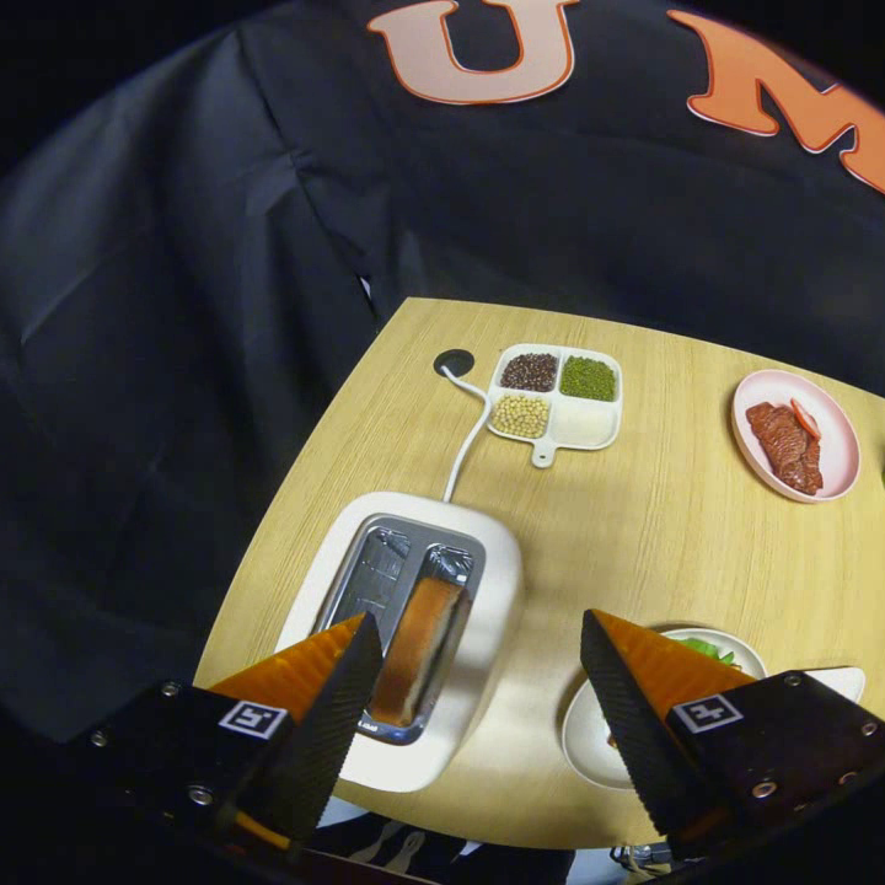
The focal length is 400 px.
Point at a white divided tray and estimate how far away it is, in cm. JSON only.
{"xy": [557, 398], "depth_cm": 47.0}
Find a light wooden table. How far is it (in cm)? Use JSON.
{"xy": [668, 540], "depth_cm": 37.7}
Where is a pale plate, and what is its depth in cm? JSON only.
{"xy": [586, 738], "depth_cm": 26.3}
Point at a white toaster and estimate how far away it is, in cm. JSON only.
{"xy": [488, 613], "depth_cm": 20.7}
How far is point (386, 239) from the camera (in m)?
0.719
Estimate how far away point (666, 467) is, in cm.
42.3
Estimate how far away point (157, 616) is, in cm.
52.7
